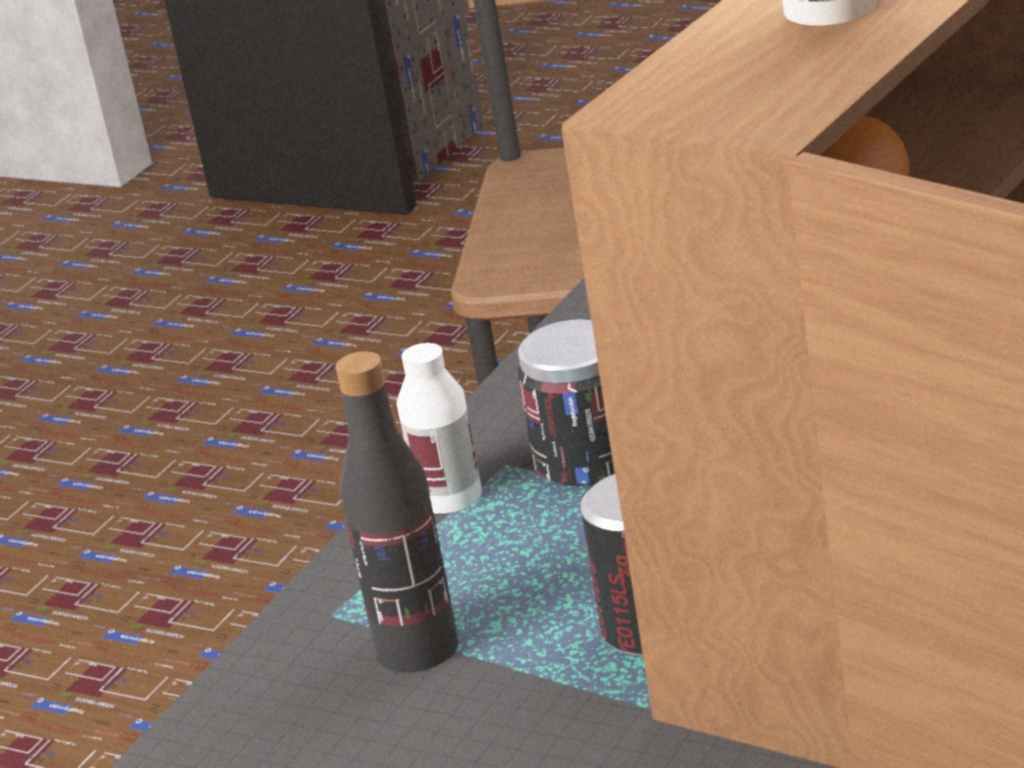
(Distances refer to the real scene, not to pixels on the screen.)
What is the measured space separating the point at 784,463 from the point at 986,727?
0.193 meters

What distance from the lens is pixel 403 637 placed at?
1.727 meters

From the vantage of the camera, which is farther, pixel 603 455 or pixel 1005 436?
pixel 603 455

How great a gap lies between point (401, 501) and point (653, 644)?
19.8 centimetres

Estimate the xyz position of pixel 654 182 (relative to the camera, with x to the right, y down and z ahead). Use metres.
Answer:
(0.082, -0.115, 1.431)

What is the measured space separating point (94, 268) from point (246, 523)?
3.175 feet

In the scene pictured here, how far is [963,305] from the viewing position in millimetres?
1317

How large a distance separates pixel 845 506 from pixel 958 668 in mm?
114

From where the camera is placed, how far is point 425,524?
1698 millimetres

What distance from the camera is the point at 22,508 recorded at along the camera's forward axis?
11.685ft

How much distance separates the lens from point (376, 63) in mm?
4107

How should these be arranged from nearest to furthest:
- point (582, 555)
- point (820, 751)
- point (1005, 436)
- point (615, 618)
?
point (1005, 436)
point (820, 751)
point (615, 618)
point (582, 555)

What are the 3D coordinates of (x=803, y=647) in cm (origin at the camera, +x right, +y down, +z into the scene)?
(18.0, 16.3, 154.5)

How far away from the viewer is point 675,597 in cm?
158.5

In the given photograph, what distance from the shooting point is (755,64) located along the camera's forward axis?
4.889 ft

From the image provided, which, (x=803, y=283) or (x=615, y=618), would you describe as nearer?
(x=803, y=283)

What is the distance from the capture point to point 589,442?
6.229ft
